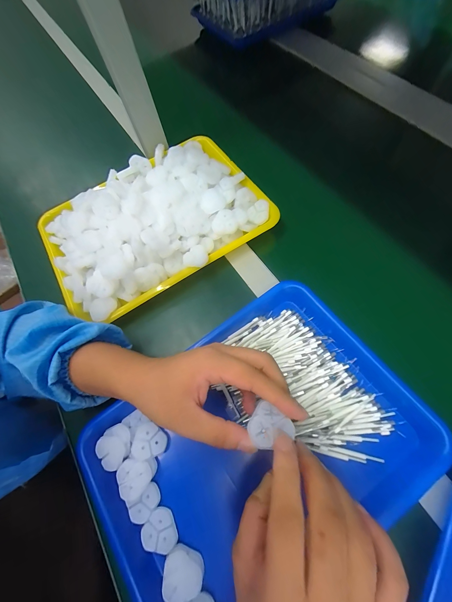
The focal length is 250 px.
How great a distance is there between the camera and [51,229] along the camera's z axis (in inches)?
15.66

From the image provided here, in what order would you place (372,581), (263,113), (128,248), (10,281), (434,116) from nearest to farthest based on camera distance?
(372,581), (128,248), (10,281), (263,113), (434,116)

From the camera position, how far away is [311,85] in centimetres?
79.4

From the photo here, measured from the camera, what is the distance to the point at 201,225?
356 mm

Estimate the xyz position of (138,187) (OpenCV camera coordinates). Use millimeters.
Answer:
(-129, -168, 373)

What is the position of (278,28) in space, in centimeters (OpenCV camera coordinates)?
(13.1, -68.3, 62.8)

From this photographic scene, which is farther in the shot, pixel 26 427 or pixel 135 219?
pixel 135 219

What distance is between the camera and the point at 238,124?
2.922ft

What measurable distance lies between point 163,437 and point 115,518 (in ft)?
0.28

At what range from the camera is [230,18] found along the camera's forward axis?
60.1 centimetres

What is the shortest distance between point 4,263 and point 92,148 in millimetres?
456

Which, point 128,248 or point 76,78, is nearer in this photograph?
point 128,248

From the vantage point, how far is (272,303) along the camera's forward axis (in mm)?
333

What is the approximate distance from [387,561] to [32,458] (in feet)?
0.97

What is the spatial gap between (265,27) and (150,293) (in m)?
0.73

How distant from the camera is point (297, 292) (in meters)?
0.33

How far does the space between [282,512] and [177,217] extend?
34.0cm

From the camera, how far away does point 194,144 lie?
0.44 m

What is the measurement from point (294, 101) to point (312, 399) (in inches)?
37.12

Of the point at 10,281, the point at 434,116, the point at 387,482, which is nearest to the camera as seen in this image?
the point at 387,482

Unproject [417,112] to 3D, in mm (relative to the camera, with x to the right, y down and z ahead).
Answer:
(755, -742, 988)

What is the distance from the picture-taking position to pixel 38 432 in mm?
276

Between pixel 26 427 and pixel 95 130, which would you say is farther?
pixel 95 130
